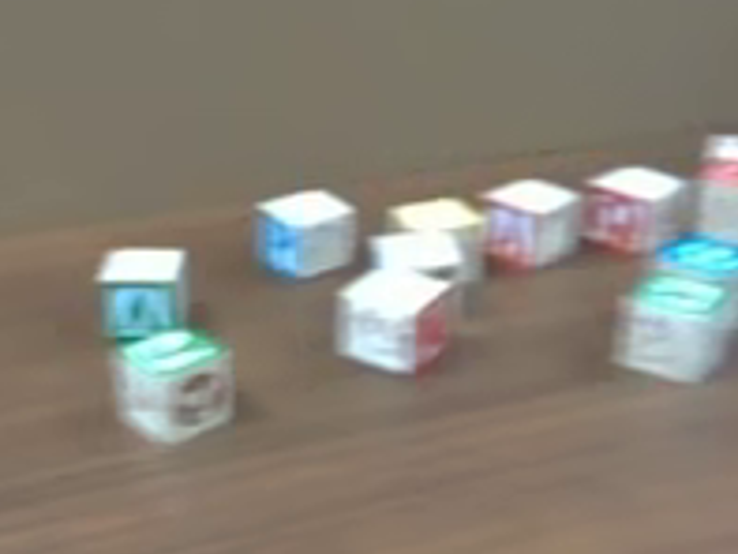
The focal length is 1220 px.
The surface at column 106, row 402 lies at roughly 18.4 in from the camera.
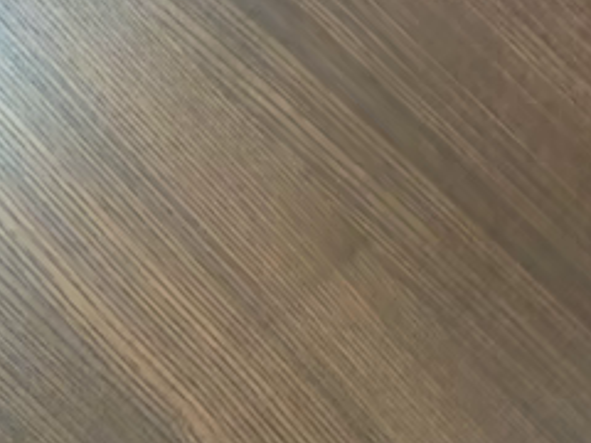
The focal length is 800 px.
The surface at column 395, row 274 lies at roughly 12.3 in from the camera.
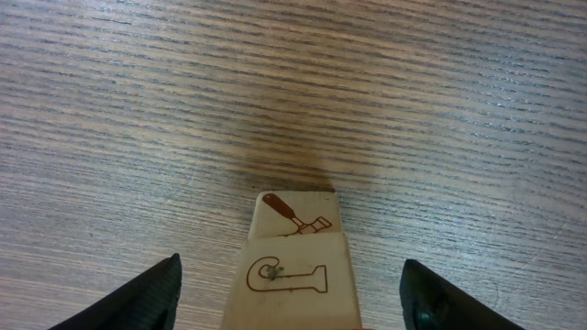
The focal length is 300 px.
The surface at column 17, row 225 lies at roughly 5.1 in from the camera.
